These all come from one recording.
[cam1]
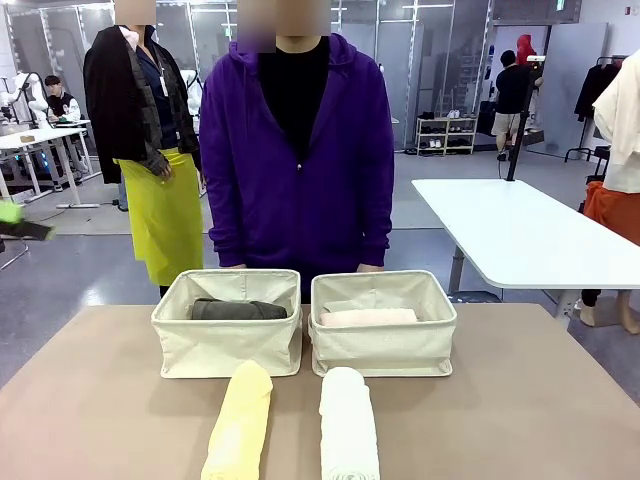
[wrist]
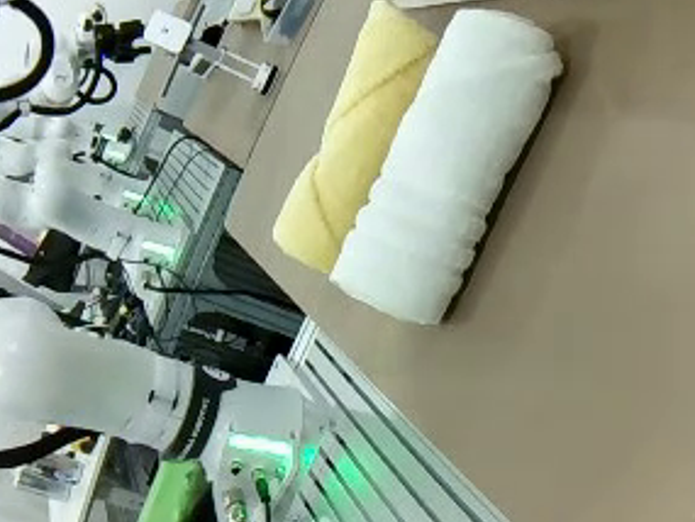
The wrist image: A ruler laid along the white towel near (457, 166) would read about twenty-one centimetres.
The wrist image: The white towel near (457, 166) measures eight centimetres across.
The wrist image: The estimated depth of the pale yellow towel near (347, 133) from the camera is seventy centimetres.
